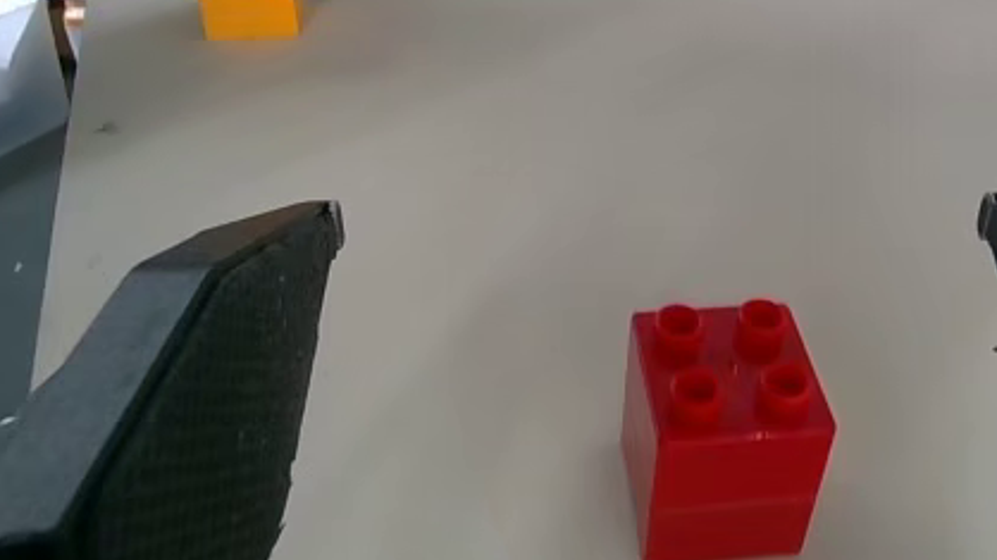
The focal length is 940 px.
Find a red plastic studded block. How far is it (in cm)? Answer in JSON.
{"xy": [728, 427], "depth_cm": 15.7}
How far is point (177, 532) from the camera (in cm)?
6.4
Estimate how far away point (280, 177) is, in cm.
27.9
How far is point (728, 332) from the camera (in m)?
0.172
